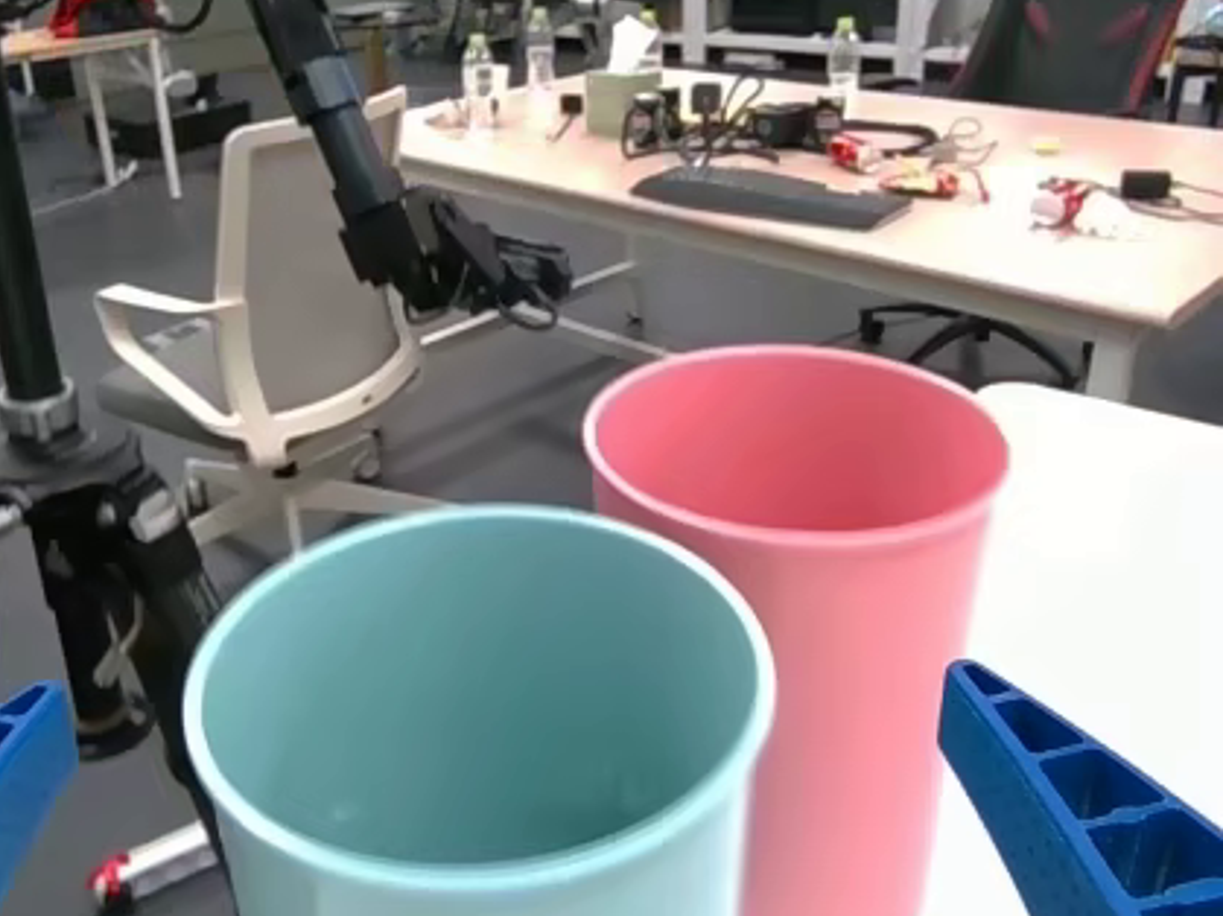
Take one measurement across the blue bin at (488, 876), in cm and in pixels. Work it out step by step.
Real size ≈ 13.6 cm
Edges: (237, 907), (739, 907)
Apparent size = 739 - 237 = 502 px
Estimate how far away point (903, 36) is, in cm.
668.9
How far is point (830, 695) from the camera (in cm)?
40.4
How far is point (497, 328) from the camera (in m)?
3.47
